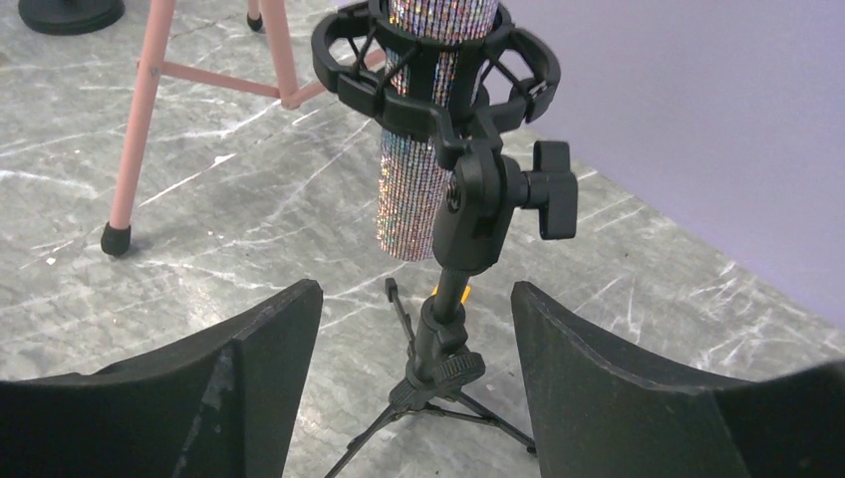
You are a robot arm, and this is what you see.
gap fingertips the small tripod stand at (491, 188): 5 centimetres
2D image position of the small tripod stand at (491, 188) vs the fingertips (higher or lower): Higher
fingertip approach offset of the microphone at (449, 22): 7 centimetres
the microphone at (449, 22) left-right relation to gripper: Right
